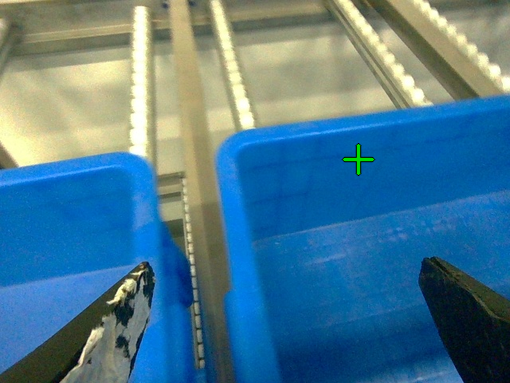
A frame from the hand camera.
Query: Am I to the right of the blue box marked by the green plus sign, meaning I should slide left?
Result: No
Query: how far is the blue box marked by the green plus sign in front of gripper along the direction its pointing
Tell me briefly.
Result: 18.4 centimeters along the approach axis.
